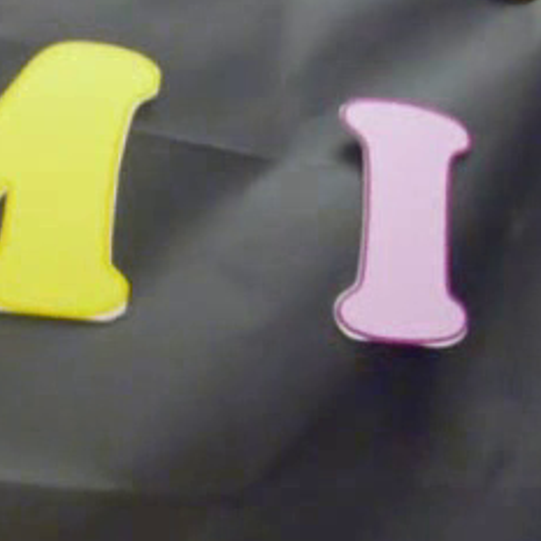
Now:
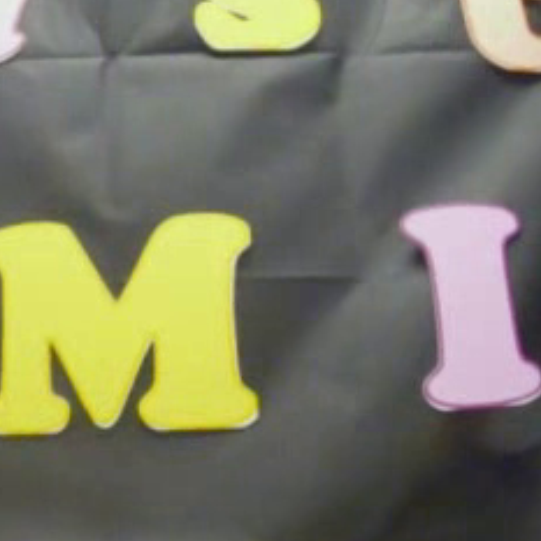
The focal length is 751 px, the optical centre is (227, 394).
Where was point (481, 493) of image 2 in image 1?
[368, 443]
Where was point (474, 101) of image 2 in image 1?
[443, 4]
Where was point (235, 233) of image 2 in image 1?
[139, 76]
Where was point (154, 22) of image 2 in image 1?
out of view
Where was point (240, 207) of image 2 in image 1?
[151, 48]
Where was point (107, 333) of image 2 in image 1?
out of view
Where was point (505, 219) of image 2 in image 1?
[457, 135]
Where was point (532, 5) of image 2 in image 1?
out of view
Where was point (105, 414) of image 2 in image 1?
out of view
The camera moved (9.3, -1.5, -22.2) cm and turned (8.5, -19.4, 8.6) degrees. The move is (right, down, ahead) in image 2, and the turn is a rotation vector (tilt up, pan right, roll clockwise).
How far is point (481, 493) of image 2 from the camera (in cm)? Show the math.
Match in image 1: (368, 443)
Lens distortion: too large to triangulate
Estimated depth ≈ 89.1 cm
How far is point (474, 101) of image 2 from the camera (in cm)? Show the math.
Match in image 1: (443, 4)
Lens distortion: too large to triangulate
Estimated depth ≈ 96.1 cm
